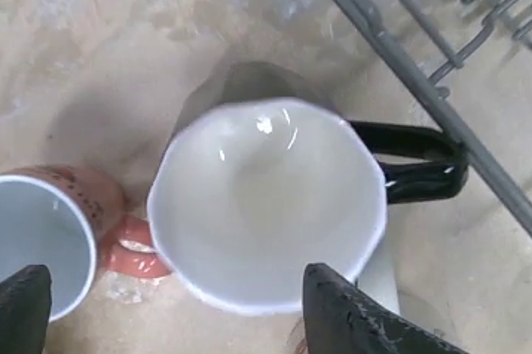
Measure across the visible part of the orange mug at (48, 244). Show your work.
Actual size: about 6.5 cm
Endpoints: (18, 168), (74, 307)
Size in pixels = sqrt((74 - 18)^2 + (307 - 168)^2) = 150 px
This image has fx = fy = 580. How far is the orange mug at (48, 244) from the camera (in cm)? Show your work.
Distance = focal length * actual size / size in pixels = 580 * 6.5 / 150 = 25.1 cm
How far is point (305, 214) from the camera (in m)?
0.19
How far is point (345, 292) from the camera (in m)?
0.12
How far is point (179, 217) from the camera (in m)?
0.18
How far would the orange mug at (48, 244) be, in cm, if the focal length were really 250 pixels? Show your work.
Distance = focal length * actual size / size in pixels = 250 * 6.5 / 150 = 10.8 cm
